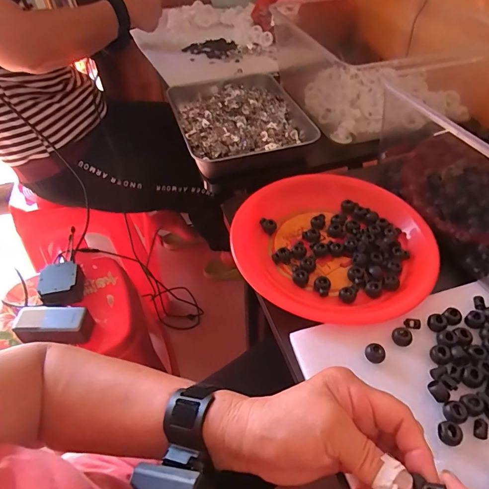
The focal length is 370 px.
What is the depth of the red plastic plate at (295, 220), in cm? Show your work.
Opposite edges: (230, 249), (439, 249)
Physical size ≈ 24.8 cm
Size in the image = 439 - 230 = 209 px
Depth = focal length · physical size / size in the image = 370 · 24.8 / 209 = 43.9 cm
